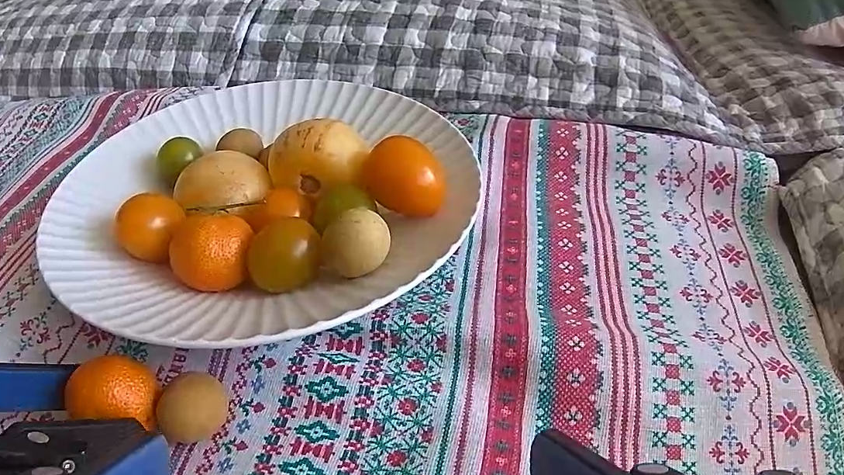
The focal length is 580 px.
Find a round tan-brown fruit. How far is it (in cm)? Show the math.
Pixel: (192, 407)
Edge pixels: (155, 407), (229, 407)
Size in pixels = 229 - 155 = 74 px
Real size ≈ 2.7 cm
Distance = focal length · real size / size in pixels = 580 · 2.7 / 74 = 21.2 cm
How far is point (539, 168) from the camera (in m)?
0.306
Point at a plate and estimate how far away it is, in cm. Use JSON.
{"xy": [132, 298], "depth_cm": 22.5}
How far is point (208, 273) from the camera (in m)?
0.231
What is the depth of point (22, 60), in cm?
45.0
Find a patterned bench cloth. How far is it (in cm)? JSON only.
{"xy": [623, 298], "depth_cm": 24.1}
